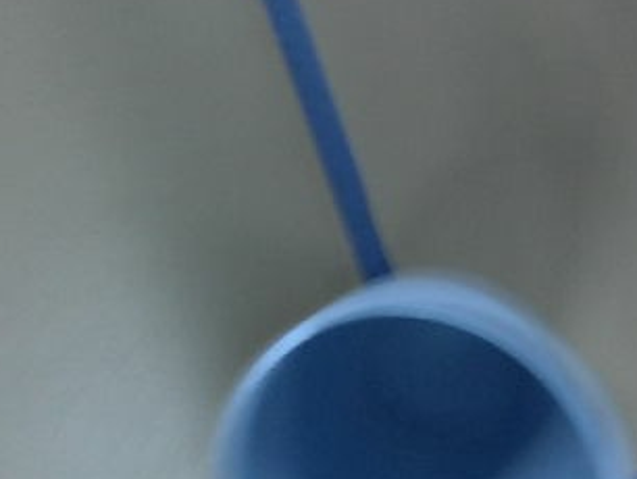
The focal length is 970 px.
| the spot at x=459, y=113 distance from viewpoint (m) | 0.31 |
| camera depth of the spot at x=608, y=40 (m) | 0.31 |
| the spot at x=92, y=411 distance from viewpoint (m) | 0.33 |
